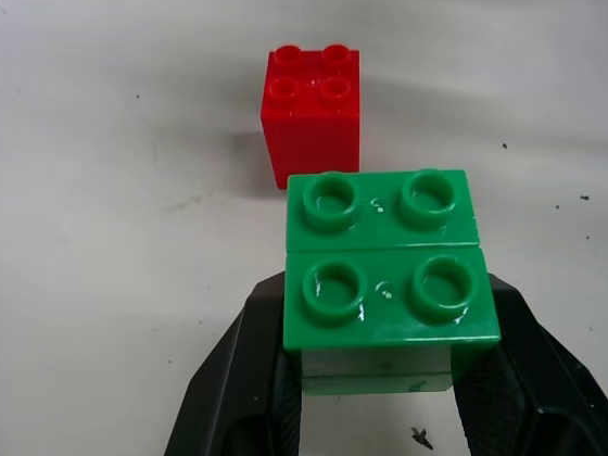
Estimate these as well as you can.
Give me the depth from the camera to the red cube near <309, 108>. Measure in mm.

It's roughly 130 millimetres from the lens.

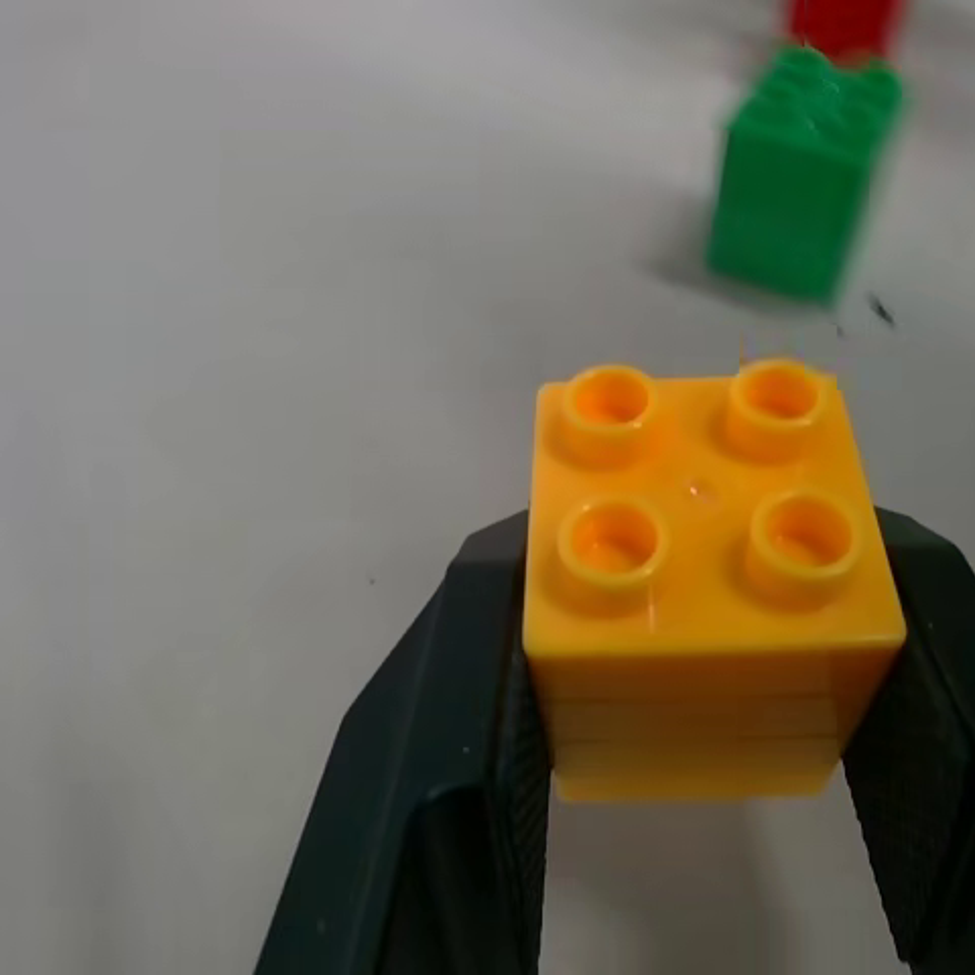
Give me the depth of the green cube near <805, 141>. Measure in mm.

It's roughly 149 millimetres from the lens.

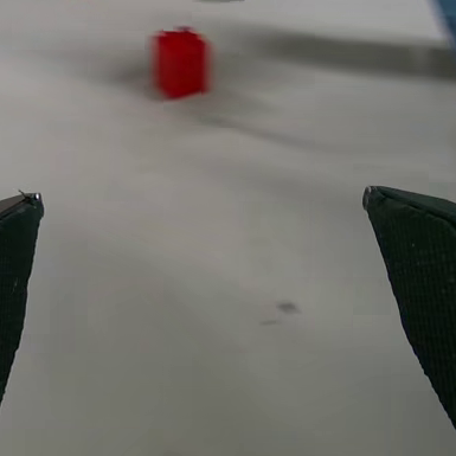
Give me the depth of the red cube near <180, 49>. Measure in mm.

It's roughly 309 millimetres from the lens.

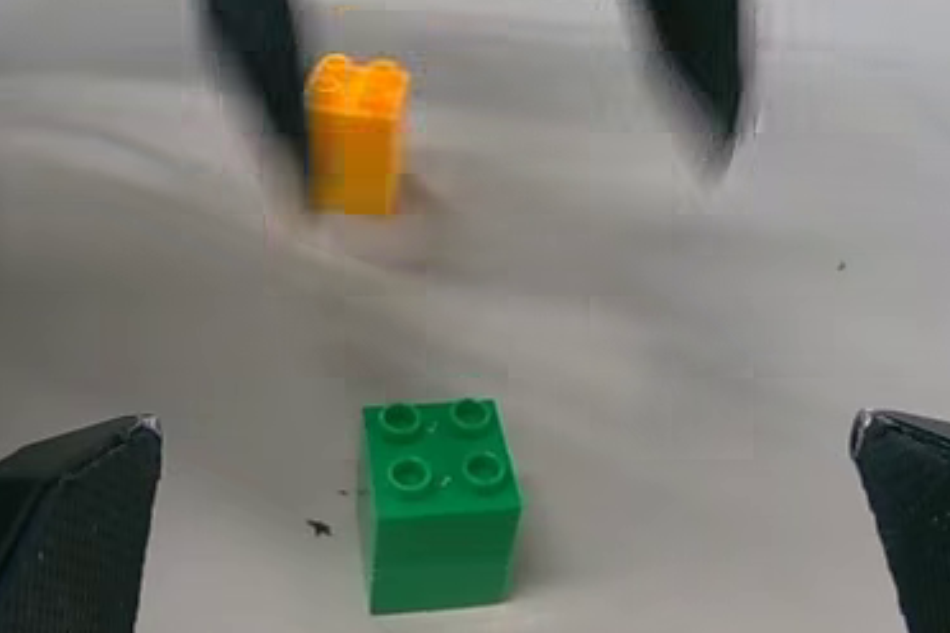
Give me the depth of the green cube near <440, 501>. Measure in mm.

It's roughly 197 millimetres from the lens.

